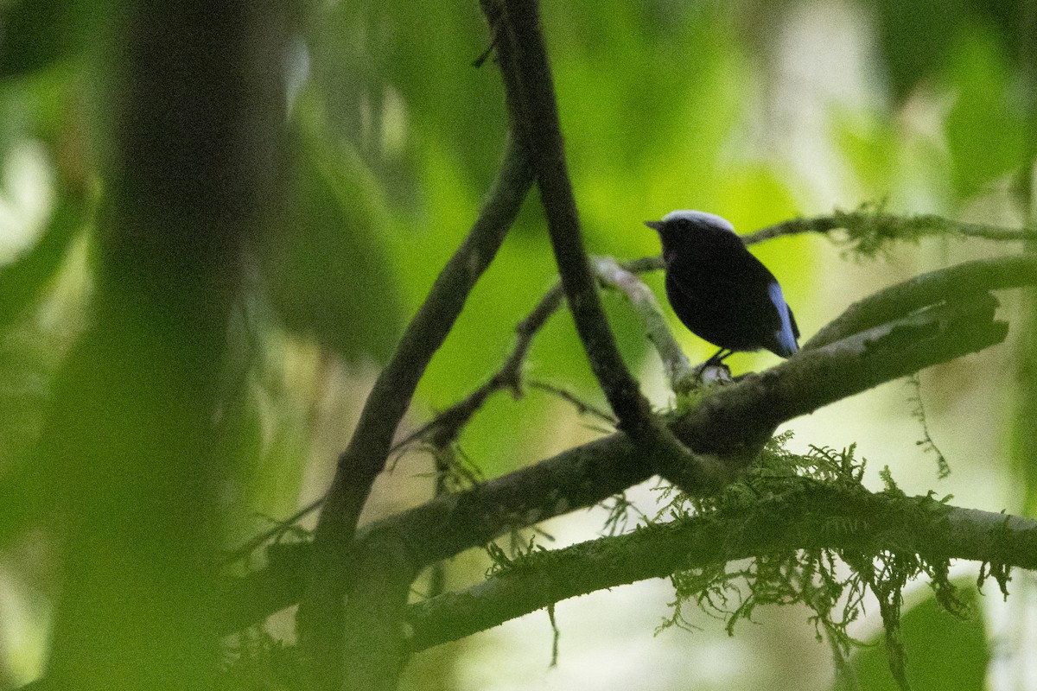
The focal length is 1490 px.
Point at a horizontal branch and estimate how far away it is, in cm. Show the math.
Location: (700, 427)
Edges: (221, 627), (1036, 279)
Apparent size = sqrt((1036 - 221)^2 + (627 - 279)^2) = 886 px
Physical size ≈ 40.4 cm
Distance from the camera = focal length * physical size / apparent size = 1490 * 40.4 / 886 = 67.9 cm
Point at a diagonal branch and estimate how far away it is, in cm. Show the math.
Location: (398, 393)
Edges: (302, 637), (518, 144)
Apparent size = sqrt((518 - 302)^2 + (637 - 144)^2) = 538 px
Physical size ≈ 23.8 cm
Distance from the camera = focal length * physical size / apparent size = 1490 * 23.8 / 538 = 65.9 cm
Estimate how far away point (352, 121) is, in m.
0.946
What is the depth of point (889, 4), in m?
0.799
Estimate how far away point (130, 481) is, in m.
0.502
